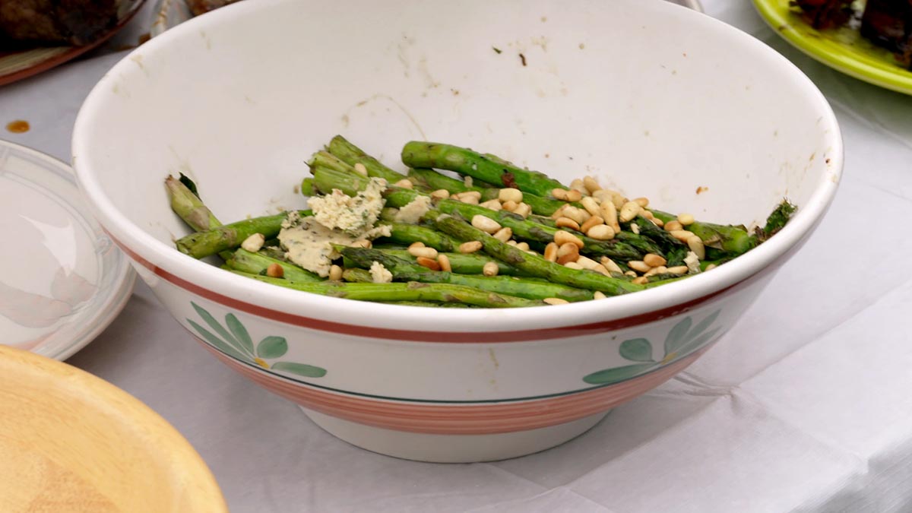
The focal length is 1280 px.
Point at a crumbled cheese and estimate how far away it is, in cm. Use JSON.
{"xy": [318, 242], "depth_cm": 52.6}
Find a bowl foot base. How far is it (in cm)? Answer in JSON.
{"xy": [451, 443], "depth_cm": 46.6}
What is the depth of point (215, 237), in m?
0.518
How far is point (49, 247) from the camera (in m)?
0.547
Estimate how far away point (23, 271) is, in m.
0.539
